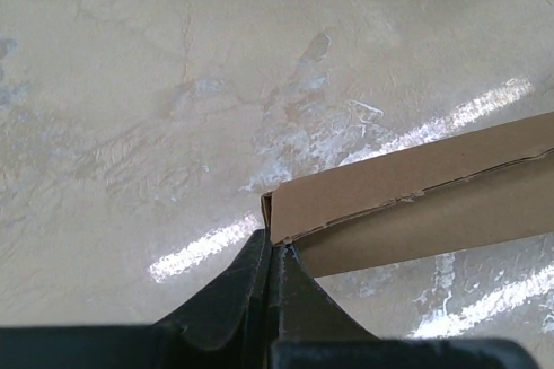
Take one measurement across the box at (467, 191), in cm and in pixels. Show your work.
True span ≈ 3.7 cm
Endpoints: (454, 137), (480, 245)
Span in pixels = √((480 - 454)² + (245 - 137)²) = 111 px
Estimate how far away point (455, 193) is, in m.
0.136
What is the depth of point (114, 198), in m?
0.302
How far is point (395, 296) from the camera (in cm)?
26.8
